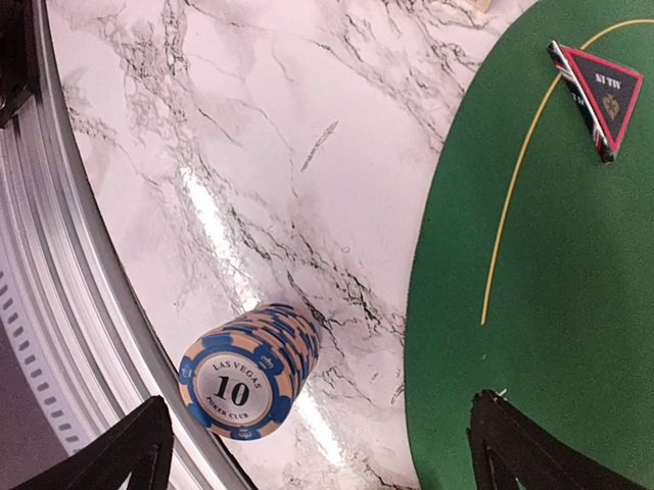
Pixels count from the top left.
[request] Measure point column 476, row 256 to the green mat at column 552, row 307, straight line. In centimetres, please.
[reply] 5.1 centimetres
[request] What depth does the camera see the green mat at column 552, row 307 at (centimetres)?
[reply] 14.6 centimetres
[request] is the metal table rail at column 61, row 307 closer than 8 centimetres to the camera
[reply] no
[request] I'd like to know which is nearer the camera: point column 212, row 411 or point column 385, row 403.
[reply] point column 212, row 411
[request] please estimate depth for point column 230, row 181
In centimetres, please.
[reply] 16.2 centimetres
[request] Say whether point column 450, row 424 is located less than 20 centimetres from the camera that shot this.
[reply] yes
